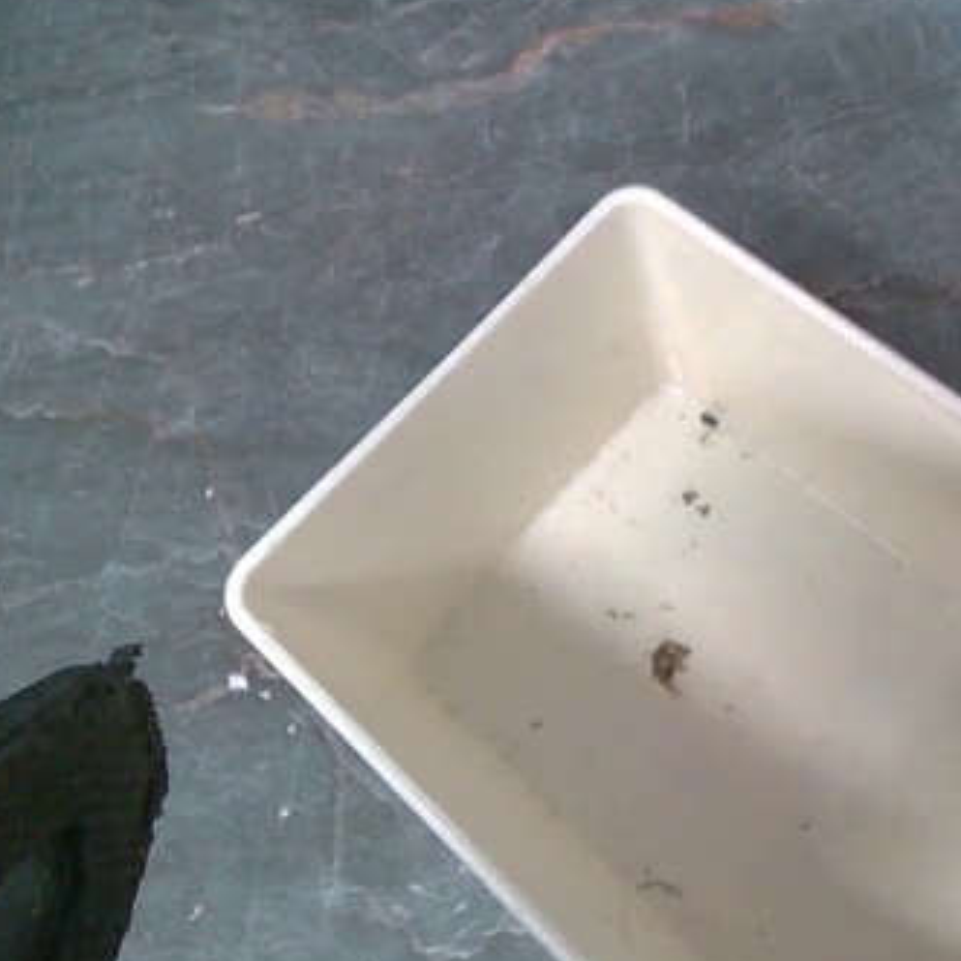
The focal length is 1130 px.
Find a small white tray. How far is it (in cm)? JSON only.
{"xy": [913, 794], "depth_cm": 22.9}
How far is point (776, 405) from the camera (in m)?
0.239
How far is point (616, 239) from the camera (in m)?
0.217
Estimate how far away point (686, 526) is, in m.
0.257
